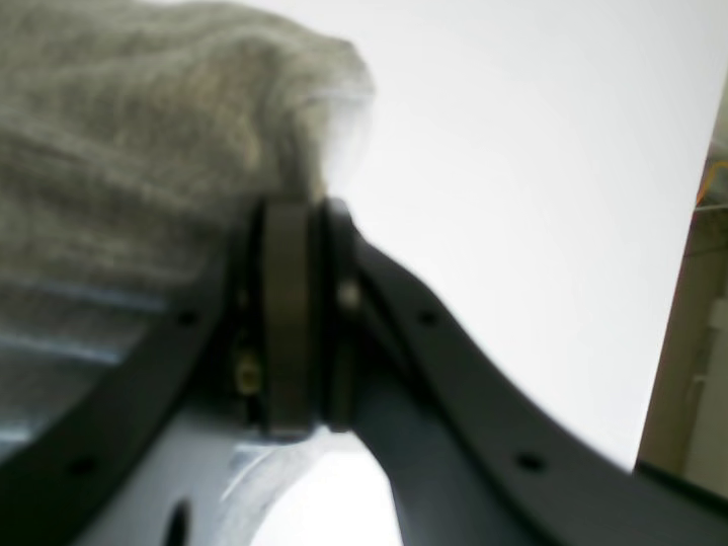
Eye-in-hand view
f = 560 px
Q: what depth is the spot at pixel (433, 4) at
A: Approx. 24.1 centimetres
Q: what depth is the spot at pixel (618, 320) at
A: Approx. 29.6 centimetres
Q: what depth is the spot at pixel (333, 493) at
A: Approx. 23.8 centimetres
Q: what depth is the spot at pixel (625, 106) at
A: Approx. 29.3 centimetres
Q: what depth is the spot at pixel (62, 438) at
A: Approx. 5.9 centimetres
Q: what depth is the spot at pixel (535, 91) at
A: Approx. 26.7 centimetres
